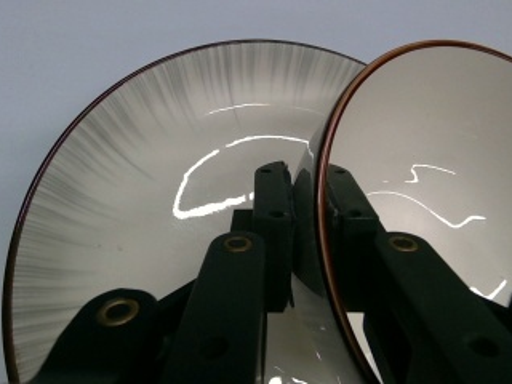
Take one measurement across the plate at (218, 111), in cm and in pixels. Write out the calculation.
Real span ≈ 13.6 cm
Edge pixels: (5, 339), (277, 42)
Span in the image = √((277 - 5)² + (339 - 42)²) = 403 px
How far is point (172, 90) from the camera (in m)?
0.136
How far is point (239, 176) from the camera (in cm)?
14.9
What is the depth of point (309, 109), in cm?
16.3
